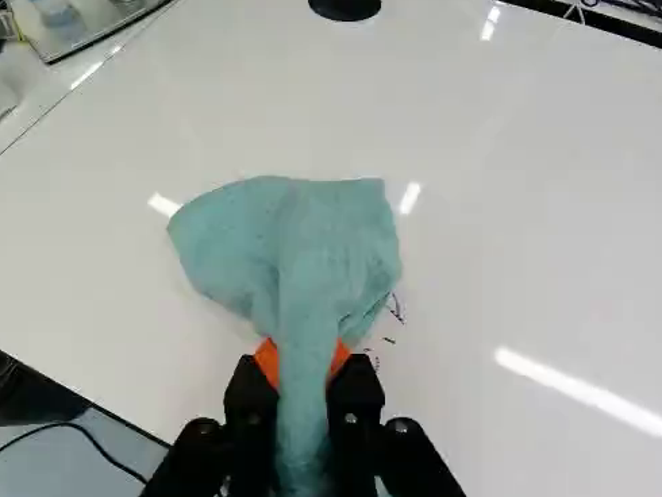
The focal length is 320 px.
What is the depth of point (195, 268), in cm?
19.9
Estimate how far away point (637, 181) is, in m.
0.275
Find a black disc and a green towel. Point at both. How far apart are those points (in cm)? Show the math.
Black disc: pixel (342, 2), depth ≈ 38.7 cm
Green towel: pixel (296, 246), depth ≈ 16.0 cm
Gap in the image plane ≈ 33.6 cm
Depth gap = 38.7 − 16.0 = 22.7 cm
Distance = √(gap in the image plane² + depth gap²) = √(33.6² + 22.7²) = 40.5 cm
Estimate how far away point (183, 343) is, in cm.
21.5
